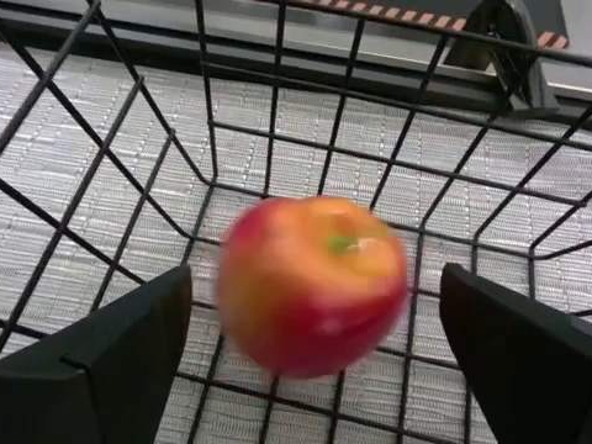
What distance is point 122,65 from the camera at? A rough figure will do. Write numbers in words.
two hundred twenty millimetres
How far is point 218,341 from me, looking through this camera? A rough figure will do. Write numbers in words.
one hundred sixty millimetres
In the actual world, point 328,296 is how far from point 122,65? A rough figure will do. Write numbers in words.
one hundred ninety-two millimetres
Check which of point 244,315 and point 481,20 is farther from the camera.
point 481,20
